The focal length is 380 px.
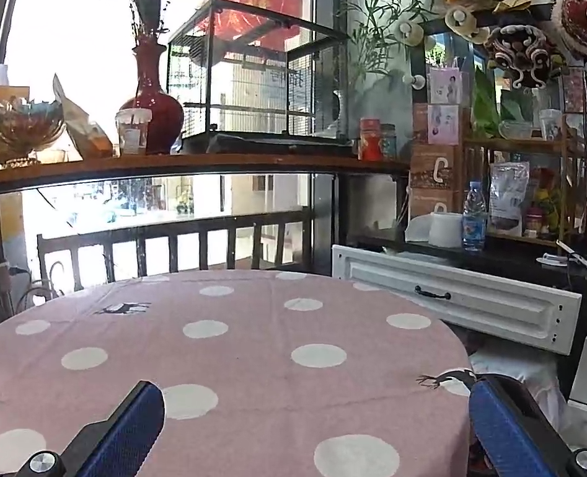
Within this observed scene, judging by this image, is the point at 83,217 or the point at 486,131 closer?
the point at 486,131

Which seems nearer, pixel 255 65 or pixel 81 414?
pixel 81 414

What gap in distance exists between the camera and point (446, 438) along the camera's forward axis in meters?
0.284

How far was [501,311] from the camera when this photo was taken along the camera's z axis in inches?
31.58

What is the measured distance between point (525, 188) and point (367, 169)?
56.3 centimetres

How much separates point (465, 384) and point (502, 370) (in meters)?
0.597

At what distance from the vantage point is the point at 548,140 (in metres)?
0.851

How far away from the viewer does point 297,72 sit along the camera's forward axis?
1.678 m

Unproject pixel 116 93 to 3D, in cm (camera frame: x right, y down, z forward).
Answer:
(-68.8, -57.2, 128.9)

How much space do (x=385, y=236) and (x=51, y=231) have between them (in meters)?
1.228

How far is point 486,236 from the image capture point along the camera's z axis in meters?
1.068

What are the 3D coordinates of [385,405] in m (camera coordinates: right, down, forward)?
(0.092, 0.166, 0.347)

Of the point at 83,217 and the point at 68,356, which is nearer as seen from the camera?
the point at 68,356

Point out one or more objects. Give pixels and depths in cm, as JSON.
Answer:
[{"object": "table", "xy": [253, 386], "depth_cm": 39.4}, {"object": "wooden shelf", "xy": [167, 164], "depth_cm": 87.8}, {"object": "bin", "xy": [549, 394], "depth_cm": 71.9}]

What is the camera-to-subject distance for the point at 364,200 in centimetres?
177.2

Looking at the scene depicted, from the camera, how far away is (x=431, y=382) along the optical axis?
1.268ft

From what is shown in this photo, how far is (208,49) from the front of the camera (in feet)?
3.443

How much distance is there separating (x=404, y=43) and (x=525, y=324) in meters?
1.164
